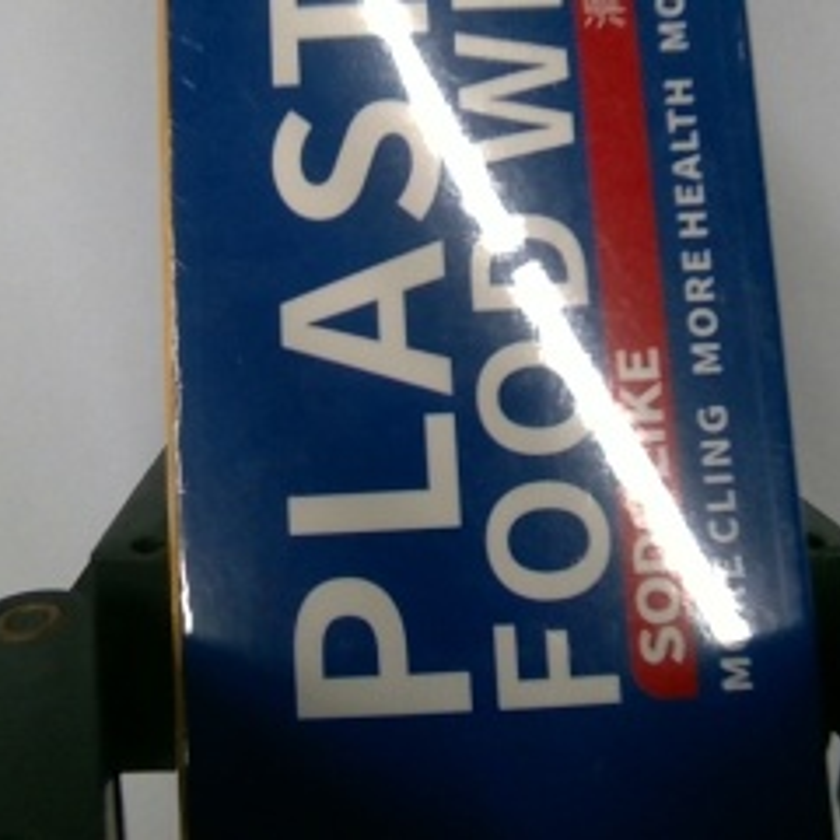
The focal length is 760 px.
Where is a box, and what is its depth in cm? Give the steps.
Location: (495, 617)
Endpoints: (172, 423), (785, 416)
Apparent size = √((785 − 172)² + (423 − 416)²) = 613 px
Actual size ≈ 5.6 cm
Distance from the camera = focal length × actual size ÷ apparent size = 760 × 5.6 ÷ 613 = 6.9 cm
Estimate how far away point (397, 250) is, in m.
0.071
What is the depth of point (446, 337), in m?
0.070
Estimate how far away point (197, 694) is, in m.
0.068
